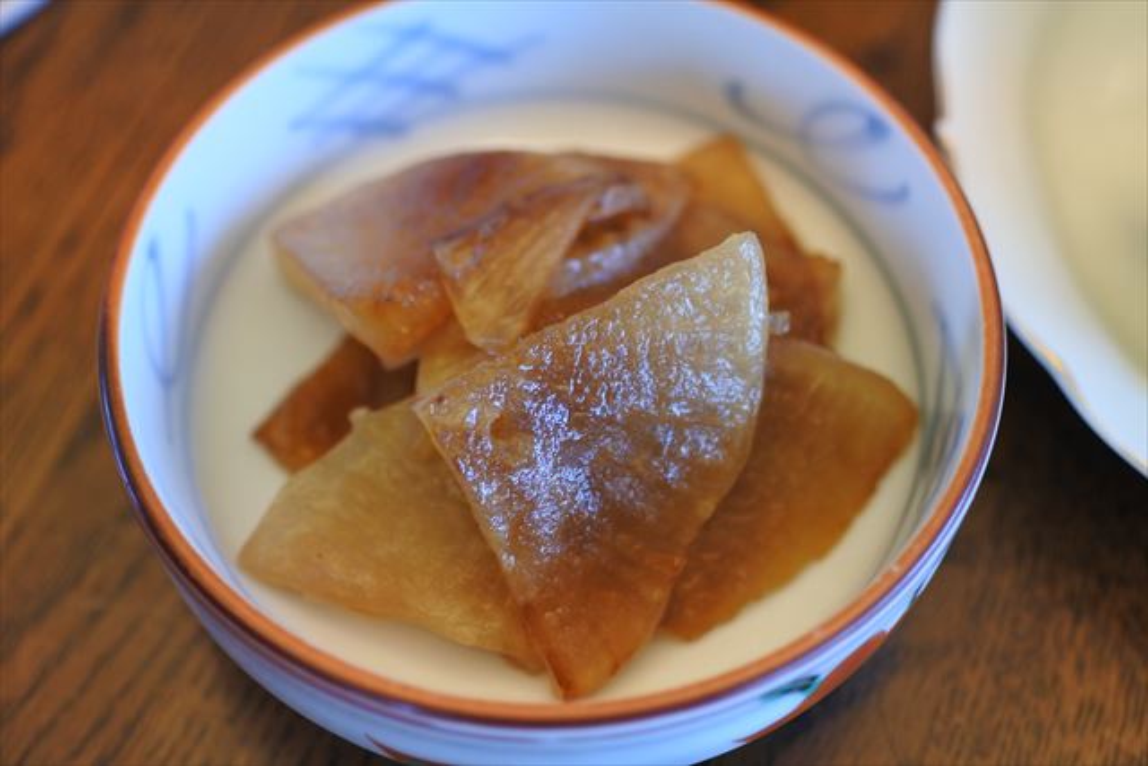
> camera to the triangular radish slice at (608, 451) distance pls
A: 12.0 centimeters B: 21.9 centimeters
B
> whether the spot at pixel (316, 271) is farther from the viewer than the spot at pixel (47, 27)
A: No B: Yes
A
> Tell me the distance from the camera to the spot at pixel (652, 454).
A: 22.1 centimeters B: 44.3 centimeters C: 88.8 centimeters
A
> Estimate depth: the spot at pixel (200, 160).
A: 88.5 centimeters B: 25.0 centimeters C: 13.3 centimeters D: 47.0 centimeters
B
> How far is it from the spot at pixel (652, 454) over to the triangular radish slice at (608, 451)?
0.5 centimeters
